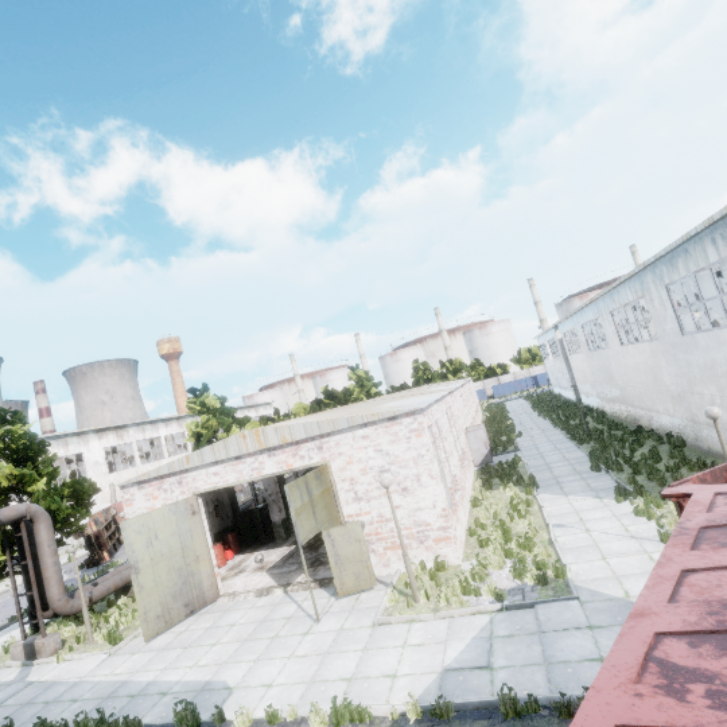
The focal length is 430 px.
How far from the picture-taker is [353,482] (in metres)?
14.5

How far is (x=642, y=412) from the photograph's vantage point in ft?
80.0

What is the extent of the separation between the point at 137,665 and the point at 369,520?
25.9 ft

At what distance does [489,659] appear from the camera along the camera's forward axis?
8.67 m

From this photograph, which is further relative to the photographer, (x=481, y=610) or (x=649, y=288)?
(x=649, y=288)

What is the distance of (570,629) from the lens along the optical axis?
901 centimetres

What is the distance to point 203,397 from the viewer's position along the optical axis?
3045cm

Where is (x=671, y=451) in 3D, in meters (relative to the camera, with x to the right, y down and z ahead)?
(12.90, 3.76, 18.33)

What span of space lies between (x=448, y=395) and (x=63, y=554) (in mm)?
34238

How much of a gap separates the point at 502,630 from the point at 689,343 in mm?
13345

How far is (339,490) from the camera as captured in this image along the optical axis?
1463 cm

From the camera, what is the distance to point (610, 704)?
306cm

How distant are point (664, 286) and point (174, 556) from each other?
2105cm

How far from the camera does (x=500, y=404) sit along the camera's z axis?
61955mm

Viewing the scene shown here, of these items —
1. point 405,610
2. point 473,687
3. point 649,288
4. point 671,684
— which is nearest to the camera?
point 671,684

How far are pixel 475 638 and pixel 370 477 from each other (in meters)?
5.81

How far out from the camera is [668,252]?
15.6m

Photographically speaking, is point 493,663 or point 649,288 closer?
point 493,663

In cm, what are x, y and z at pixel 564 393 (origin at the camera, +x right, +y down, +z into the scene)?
(2304, 362, 4988)

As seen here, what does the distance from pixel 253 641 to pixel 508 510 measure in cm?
975

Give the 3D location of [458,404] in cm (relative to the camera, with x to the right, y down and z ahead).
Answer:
(618, 277, 2828)

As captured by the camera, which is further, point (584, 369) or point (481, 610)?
point (584, 369)

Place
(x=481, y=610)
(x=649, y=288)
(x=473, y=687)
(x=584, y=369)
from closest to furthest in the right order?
(x=473, y=687), (x=481, y=610), (x=649, y=288), (x=584, y=369)
